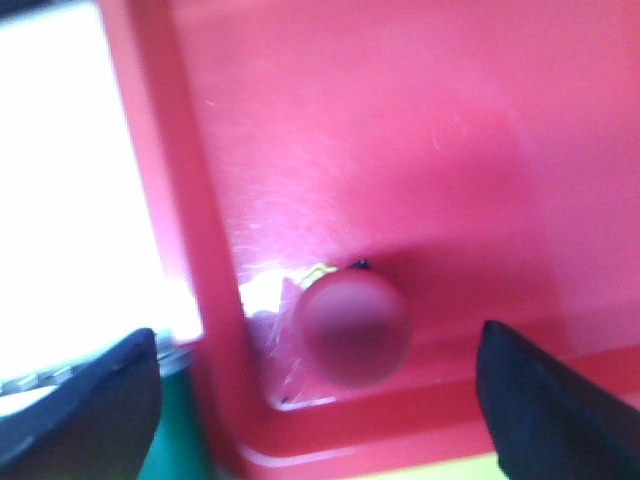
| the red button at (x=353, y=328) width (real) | 3.8cm |
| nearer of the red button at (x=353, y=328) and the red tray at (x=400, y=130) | The red button |
